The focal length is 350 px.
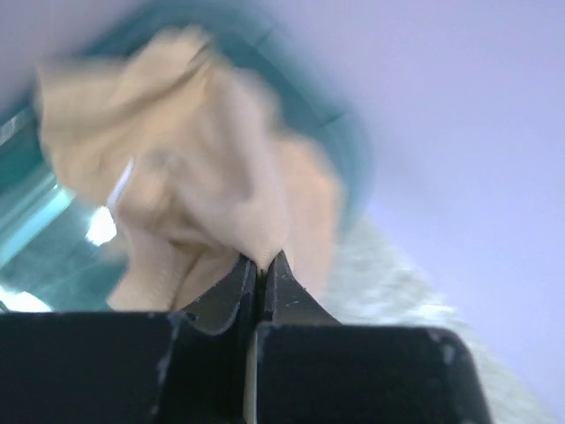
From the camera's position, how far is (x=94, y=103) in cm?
22.0

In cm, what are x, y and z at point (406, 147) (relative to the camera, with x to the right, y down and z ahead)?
(12.0, -6.4, 33.1)

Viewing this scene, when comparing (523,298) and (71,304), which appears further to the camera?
(523,298)

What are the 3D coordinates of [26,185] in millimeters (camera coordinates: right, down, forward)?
(-211, -24, 284)

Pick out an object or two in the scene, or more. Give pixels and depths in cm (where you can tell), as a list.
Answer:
- basket (349, 141): 35.3 cm
- tan t-shirt (194, 159)

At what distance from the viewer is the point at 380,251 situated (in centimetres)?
44.0

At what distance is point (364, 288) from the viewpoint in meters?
0.43

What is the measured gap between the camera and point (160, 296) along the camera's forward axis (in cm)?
17.0

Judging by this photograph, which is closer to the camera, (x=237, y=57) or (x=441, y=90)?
(x=441, y=90)

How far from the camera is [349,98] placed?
0.33 m

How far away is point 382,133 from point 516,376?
1.560 ft

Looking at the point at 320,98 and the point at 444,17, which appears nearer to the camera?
the point at 444,17

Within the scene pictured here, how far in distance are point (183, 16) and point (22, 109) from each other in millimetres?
148

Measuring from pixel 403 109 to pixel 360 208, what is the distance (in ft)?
0.51

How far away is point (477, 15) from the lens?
225 millimetres

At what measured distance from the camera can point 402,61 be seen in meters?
0.27

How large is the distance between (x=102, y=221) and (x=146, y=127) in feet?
0.44

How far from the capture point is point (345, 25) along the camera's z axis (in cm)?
27.2
